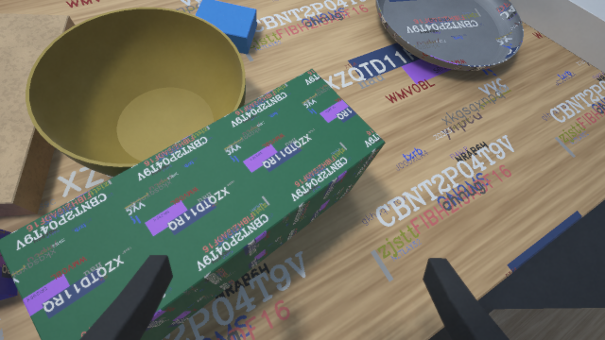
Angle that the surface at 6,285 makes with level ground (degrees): 90
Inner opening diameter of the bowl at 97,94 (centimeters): 15.3
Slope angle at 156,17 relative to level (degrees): 88
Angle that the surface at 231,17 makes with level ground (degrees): 0
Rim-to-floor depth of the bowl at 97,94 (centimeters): 6.6
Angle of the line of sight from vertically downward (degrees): 26
